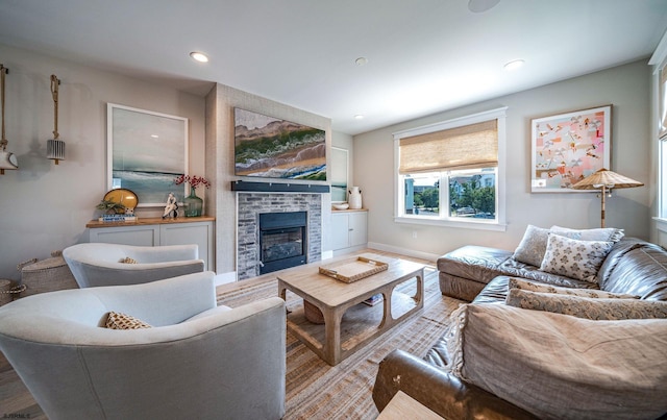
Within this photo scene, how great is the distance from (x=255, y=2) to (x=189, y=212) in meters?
2.44

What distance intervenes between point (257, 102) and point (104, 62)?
62.8 inches

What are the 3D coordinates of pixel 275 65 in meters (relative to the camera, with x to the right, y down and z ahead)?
(-0.64, -1.59, 2.50)

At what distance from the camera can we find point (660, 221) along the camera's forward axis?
80.4 inches

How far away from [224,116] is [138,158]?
1.16 metres

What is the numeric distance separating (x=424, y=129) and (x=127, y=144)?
4283 mm

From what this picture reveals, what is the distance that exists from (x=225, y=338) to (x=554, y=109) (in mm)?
4104

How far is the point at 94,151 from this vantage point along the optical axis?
2574 millimetres

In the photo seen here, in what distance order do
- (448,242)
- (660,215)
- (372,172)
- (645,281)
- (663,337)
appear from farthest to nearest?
(372,172) > (448,242) > (660,215) > (645,281) > (663,337)

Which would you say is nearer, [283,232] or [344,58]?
[344,58]

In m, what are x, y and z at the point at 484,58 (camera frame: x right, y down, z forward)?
(1.55, -1.56, 2.35)

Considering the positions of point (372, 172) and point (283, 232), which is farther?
point (372, 172)

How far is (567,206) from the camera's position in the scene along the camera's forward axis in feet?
9.12

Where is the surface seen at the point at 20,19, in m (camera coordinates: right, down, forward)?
(-2.57, -1.57, 1.87)

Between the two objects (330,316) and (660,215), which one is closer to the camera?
(330,316)

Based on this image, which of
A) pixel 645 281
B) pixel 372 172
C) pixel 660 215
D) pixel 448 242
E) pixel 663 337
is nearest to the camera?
pixel 663 337

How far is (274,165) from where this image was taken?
134 inches

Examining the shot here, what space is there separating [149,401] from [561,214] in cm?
404

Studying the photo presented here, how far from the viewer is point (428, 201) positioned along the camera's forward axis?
411cm

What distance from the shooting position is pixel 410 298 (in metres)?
2.52

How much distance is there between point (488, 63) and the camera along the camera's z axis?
2418 millimetres

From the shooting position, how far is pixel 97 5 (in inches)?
67.7

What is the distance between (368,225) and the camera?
5.00m
